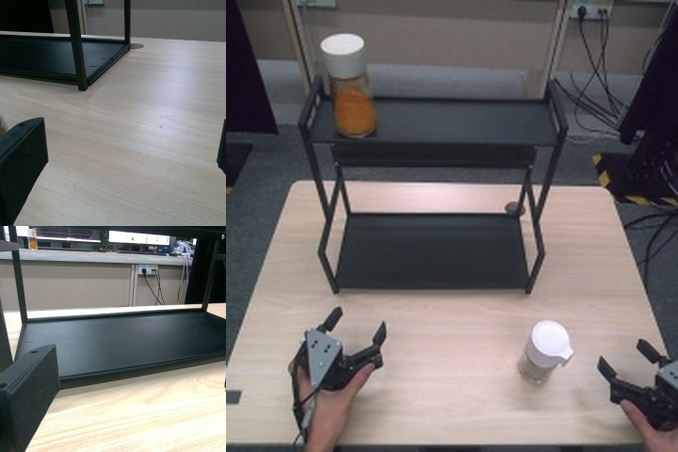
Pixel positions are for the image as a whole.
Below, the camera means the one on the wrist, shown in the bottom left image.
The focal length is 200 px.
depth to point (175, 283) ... 162.8 centimeters
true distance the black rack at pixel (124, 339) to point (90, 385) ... 10.2 centimeters
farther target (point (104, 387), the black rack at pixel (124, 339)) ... the black rack at pixel (124, 339)
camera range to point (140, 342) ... 28.4 centimeters
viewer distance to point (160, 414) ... 17.3 centimeters
